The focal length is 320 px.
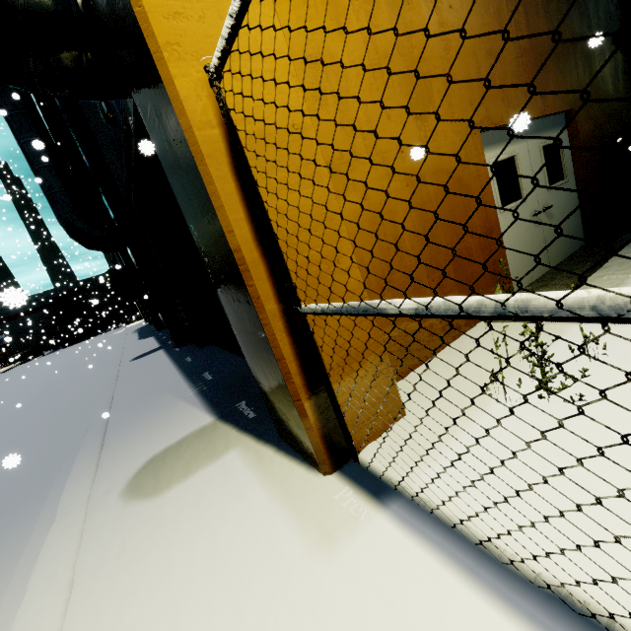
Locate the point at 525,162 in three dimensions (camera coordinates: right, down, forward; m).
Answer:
(3.43, -2.50, 5.14)

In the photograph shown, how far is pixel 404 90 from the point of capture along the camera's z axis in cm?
357

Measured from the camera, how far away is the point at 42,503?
4.38 metres

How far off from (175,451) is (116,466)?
2.91 feet

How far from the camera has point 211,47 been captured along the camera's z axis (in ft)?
6.68

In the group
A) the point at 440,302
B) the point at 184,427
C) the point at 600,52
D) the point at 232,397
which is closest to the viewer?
the point at 440,302

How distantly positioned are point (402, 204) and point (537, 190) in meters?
3.38

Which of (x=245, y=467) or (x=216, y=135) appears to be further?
(x=245, y=467)

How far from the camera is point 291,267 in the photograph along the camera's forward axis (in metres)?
2.35

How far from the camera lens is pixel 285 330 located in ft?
7.65

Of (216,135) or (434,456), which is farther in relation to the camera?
(434,456)

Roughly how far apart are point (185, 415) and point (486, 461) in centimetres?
421

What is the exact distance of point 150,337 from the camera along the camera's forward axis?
17.6 m

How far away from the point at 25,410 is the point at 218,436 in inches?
478

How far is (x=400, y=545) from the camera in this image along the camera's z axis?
1833 millimetres

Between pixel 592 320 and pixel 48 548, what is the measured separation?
170 inches

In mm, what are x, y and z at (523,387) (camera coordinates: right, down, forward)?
(1813, 633, 2756)

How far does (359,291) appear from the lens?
2.67 metres

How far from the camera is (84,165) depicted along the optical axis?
1583 cm

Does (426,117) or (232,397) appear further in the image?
(232,397)

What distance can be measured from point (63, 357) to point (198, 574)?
1470 inches

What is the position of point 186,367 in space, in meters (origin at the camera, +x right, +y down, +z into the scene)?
(-3.23, 1.30, 7.92)

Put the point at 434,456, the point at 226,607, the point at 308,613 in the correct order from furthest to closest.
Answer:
1. the point at 434,456
2. the point at 226,607
3. the point at 308,613
